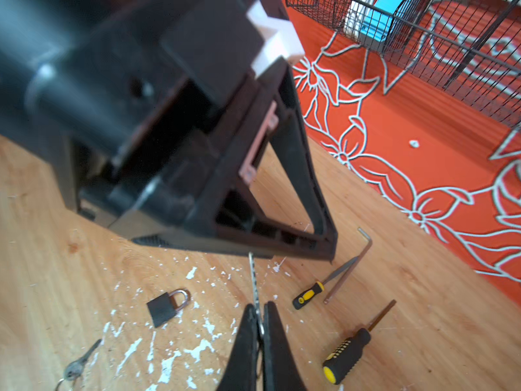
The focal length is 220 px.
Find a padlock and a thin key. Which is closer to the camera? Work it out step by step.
Padlock: pixel (161, 308), depth ≈ 29.5 cm
Thin key: pixel (75, 368), depth ≈ 24.9 cm
Compare the depths: 24.9 < 29.5
Answer: thin key
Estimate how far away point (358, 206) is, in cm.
52.7
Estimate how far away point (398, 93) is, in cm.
49.2
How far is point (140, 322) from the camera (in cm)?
29.0
